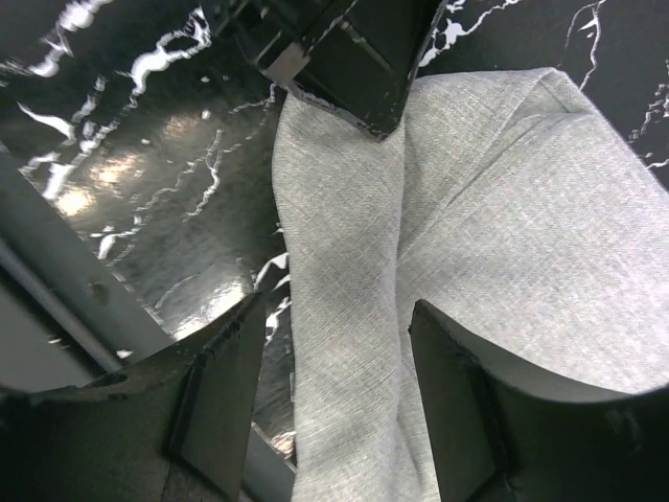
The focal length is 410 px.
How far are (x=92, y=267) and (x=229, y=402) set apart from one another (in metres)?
0.130

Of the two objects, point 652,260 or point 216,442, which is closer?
point 216,442

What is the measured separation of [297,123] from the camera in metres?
0.174

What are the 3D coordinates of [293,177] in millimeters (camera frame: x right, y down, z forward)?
(-20, -34, 177)

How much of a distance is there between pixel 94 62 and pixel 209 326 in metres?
0.140

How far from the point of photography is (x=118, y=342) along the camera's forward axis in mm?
205

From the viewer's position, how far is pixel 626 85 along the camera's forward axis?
20.0 centimetres

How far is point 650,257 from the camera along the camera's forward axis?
0.719 ft

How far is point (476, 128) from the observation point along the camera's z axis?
0.606ft

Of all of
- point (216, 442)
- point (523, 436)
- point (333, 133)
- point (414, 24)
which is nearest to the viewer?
point (523, 436)

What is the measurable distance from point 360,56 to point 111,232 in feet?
0.461

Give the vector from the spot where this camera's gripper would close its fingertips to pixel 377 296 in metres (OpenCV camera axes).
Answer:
(0.019, -0.001, 0.030)

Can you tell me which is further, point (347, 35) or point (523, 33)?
point (523, 33)

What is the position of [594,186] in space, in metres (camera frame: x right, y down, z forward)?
(0.132, -0.035, 0.209)

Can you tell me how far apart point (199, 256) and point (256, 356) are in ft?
0.258

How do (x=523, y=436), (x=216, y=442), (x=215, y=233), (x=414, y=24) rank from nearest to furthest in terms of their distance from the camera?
(x=523, y=436) < (x=216, y=442) < (x=414, y=24) < (x=215, y=233)

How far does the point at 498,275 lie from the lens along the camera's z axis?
0.698 ft

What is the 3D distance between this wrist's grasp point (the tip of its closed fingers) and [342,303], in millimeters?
31

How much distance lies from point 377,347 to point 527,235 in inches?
3.93

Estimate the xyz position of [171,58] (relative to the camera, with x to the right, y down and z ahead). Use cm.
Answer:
(-7.4, -8.7, 17.9)

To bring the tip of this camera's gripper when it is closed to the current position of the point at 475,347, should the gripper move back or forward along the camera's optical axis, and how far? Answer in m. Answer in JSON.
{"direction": "back", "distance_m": 0.052}

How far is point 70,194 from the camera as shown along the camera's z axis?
0.186 meters

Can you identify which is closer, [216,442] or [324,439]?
[216,442]

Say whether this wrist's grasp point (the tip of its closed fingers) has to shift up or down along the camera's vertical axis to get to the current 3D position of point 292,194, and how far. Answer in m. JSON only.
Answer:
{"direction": "up", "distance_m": 0.046}

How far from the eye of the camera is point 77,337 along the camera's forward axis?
202 millimetres

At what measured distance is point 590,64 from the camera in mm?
197

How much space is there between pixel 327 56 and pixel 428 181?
95mm
